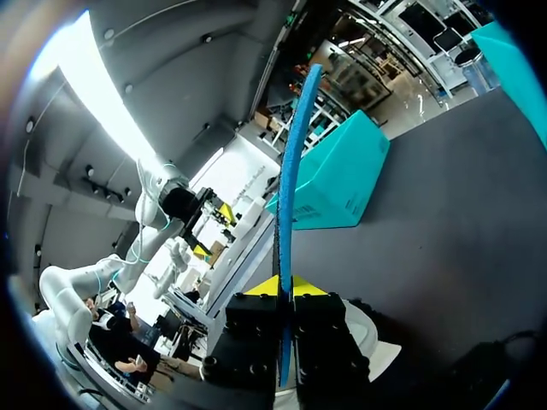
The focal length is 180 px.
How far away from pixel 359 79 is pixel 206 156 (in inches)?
194.47

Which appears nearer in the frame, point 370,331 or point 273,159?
point 370,331

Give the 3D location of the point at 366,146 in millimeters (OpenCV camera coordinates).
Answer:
(198, -160, 398)

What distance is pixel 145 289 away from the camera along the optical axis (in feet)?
11.474

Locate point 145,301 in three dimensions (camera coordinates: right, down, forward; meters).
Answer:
(-4.030, 2.616, 3.425)

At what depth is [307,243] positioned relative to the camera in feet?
1.679

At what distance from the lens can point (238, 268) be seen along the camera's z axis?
112.6cm

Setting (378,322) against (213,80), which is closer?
(378,322)

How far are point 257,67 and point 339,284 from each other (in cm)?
422.7

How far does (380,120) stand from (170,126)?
4.516 m

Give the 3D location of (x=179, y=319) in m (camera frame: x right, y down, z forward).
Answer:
(-1.352, 1.384, 1.657)

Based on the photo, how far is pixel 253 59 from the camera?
2.644 metres

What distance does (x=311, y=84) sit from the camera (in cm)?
7.4

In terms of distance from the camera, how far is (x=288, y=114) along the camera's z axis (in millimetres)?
3428

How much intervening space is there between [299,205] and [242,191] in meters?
3.670

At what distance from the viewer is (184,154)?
4.203m

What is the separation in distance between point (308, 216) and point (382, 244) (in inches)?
9.57

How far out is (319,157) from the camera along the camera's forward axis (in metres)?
0.709

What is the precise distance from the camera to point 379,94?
390.1 cm

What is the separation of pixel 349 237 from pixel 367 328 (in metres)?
0.244

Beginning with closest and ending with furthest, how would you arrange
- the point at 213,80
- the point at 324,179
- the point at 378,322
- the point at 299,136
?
the point at 299,136 → the point at 378,322 → the point at 324,179 → the point at 213,80

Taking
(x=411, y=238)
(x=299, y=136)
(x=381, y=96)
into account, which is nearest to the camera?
(x=299, y=136)

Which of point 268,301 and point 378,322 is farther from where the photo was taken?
point 378,322
